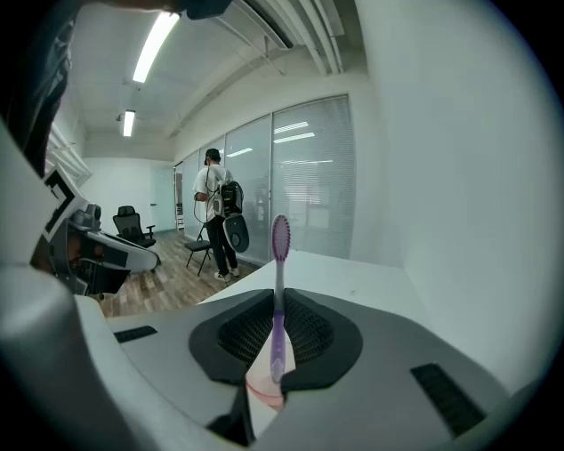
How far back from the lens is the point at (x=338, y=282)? Maybe 44.2 centimeters.
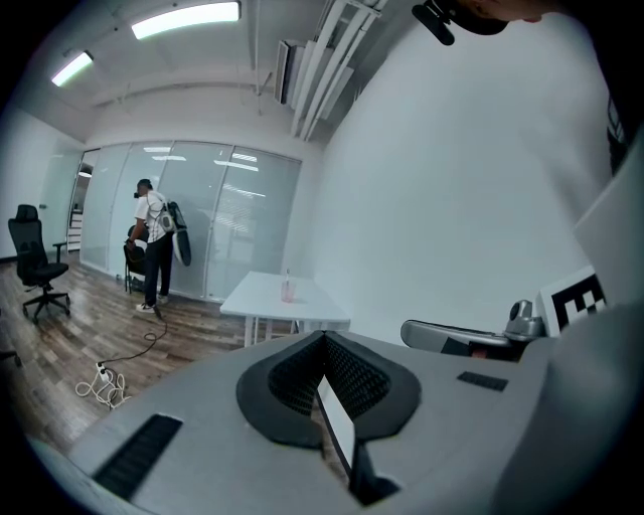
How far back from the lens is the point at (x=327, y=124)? Maybe 221.4 centimeters.
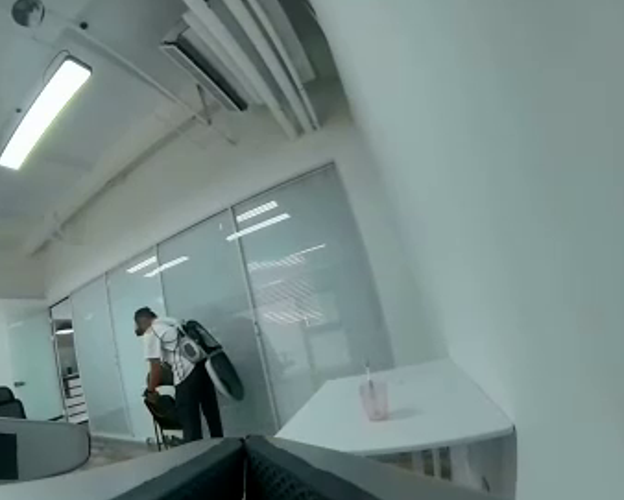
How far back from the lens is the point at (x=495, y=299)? Maybe 58.0 centimeters.
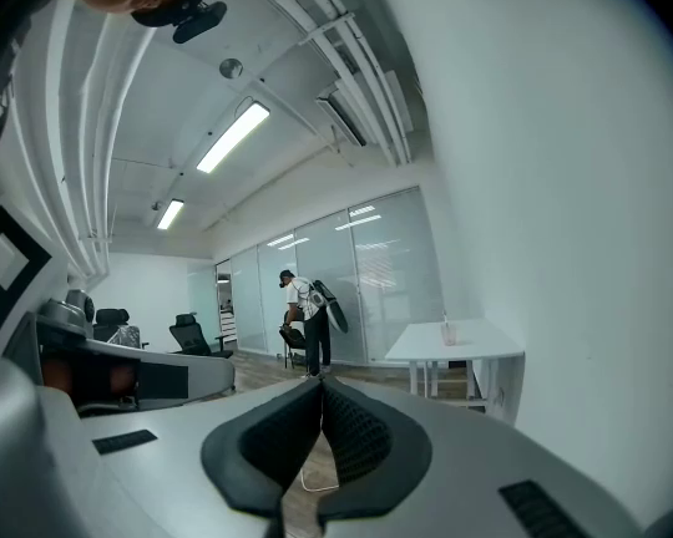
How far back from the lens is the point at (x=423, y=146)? Maybe 238.2 centimeters.
